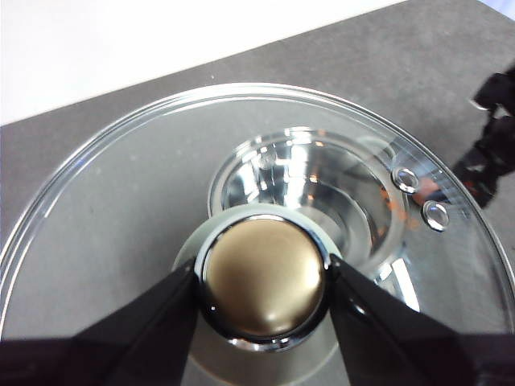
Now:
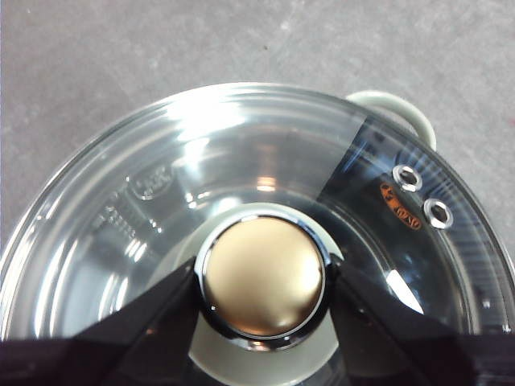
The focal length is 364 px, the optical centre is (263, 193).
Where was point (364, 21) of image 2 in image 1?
[394, 113]
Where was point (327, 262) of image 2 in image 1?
on the gripper
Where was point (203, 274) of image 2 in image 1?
moved
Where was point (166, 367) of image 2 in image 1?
on the gripper
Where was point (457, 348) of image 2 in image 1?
on the gripper
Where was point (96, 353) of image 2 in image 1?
on the gripper
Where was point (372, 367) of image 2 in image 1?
on the gripper
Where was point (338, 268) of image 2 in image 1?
on the gripper
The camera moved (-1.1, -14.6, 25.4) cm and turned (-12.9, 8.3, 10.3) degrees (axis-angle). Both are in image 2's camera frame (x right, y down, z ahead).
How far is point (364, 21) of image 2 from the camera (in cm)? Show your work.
Match in image 1: (394, 113)
Lens distortion: small
Without the rotation = (394, 113) rotated by (12.9, -8.3, -10.3) degrees = (321, 7)
Disparity in x = 321 - 364 = -43 px
Pixels from centre = 321 - 263 = 58 px
Depth = (focal length * move right - pixels from centre * move ahead) / disparity = (364 * (-1.1) - 58 * 25.4) / (-43) = (-400.4 - 1473.2) / (-43) = -1873.6 / (-43) = 43.6 cm
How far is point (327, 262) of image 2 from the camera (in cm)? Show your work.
Match in image 1: it moves with the camera, so can't triangulate
Estimated depth ~ 11.5 cm
